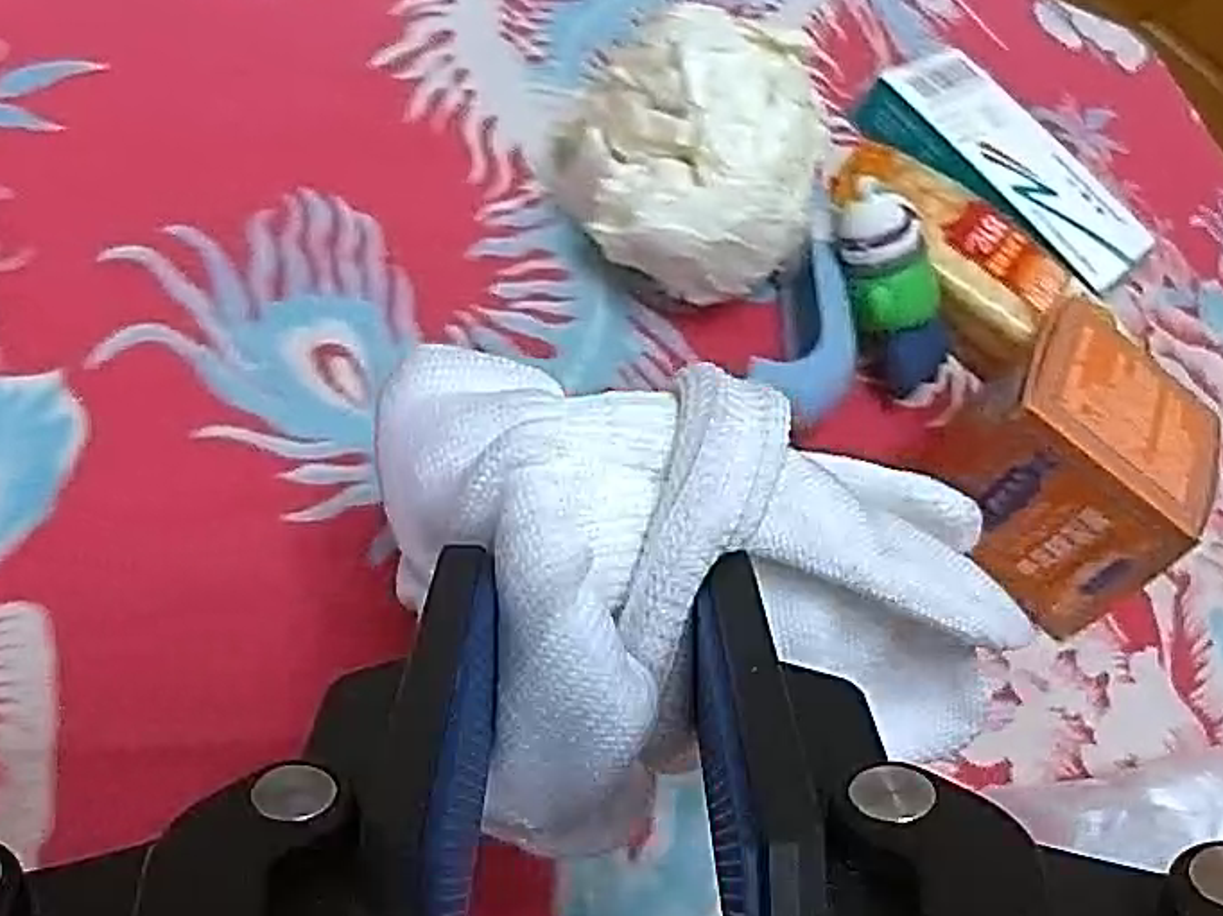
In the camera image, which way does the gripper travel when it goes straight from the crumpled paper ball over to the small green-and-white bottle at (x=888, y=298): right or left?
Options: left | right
right

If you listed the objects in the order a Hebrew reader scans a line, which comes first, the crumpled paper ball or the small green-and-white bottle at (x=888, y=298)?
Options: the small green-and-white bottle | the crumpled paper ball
the small green-and-white bottle

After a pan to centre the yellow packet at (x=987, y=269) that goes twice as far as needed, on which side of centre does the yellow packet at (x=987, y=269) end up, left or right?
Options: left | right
left

